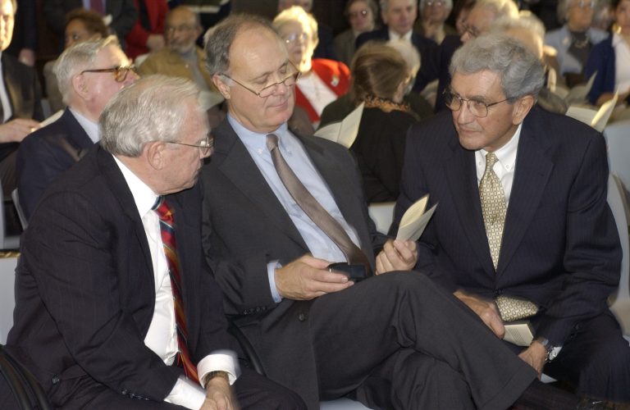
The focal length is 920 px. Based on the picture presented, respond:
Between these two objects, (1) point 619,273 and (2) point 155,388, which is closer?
(2) point 155,388

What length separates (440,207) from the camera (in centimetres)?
336

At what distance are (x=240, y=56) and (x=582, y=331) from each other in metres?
1.55

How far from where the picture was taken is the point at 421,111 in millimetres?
5758

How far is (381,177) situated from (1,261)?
2.17 metres

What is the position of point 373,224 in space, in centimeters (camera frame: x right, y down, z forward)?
(22, 7, 346)

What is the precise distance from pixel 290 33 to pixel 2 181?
204 centimetres

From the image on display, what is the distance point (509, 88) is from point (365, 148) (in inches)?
60.1

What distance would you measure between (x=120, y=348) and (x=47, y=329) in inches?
9.2

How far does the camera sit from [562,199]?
3240mm

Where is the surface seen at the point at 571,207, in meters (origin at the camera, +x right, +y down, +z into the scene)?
(0.90, 0.01, 3.23)

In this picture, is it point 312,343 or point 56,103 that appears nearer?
point 312,343

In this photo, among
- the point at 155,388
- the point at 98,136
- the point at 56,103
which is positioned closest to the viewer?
the point at 155,388

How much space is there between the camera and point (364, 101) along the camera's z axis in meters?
4.80

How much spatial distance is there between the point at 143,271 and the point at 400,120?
232 cm

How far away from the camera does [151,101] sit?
8.72 ft

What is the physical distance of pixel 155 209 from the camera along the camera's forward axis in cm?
279

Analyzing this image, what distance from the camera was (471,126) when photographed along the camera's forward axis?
322cm

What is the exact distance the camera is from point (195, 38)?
23.2ft

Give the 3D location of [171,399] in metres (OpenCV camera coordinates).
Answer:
(-0.41, 0.55, 2.62)

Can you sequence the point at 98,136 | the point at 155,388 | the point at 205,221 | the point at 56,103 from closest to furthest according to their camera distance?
the point at 155,388 → the point at 205,221 → the point at 98,136 → the point at 56,103

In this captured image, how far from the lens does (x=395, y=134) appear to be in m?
4.64

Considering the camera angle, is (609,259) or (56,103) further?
(56,103)
